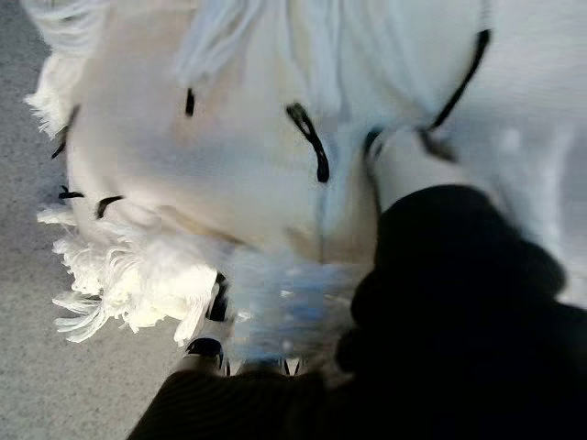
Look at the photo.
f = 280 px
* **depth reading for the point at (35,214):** 0.25 metres
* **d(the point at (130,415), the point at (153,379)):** 0.04 metres
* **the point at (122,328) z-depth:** 0.28 metres
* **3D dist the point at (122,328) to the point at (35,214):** 0.13 metres
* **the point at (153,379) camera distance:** 0.29 metres
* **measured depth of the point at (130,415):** 0.29 metres
